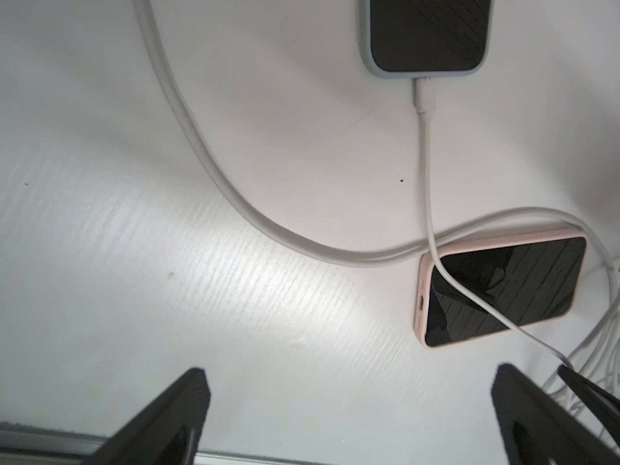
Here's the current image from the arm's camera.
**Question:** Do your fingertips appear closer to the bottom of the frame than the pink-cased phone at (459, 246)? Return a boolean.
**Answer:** true

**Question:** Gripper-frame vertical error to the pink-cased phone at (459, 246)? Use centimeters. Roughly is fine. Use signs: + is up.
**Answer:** -3

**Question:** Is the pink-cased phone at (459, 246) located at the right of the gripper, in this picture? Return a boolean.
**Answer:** true

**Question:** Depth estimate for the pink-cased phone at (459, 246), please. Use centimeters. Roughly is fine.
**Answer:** 21

